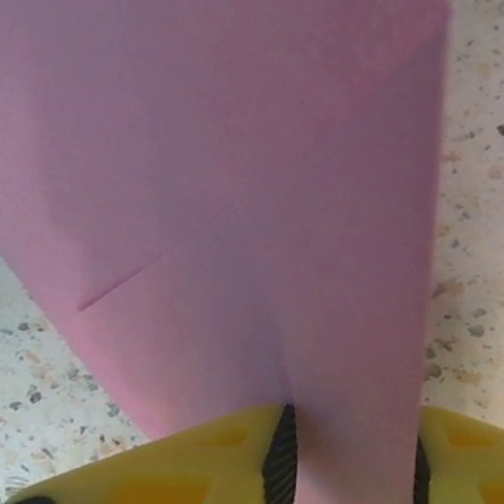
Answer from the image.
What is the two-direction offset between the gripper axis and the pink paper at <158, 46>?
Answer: Left: 3.0 cm, up: 5.2 cm
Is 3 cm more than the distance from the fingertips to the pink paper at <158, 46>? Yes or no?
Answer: No
